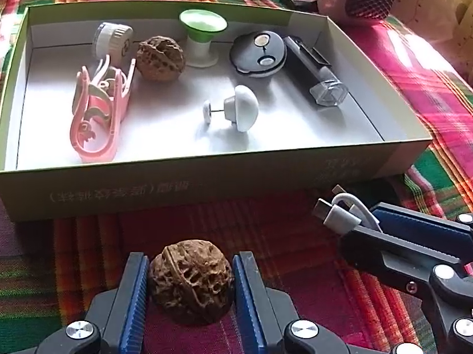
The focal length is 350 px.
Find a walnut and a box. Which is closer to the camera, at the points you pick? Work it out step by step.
Walnut: at (190, 278), depth ≈ 10.5 cm
Box: at (172, 159), depth ≈ 13.5 cm
Depths: 10.5 < 13.5
Closer: walnut
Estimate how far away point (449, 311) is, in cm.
8.3
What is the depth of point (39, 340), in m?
0.12
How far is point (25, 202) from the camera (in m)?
0.13
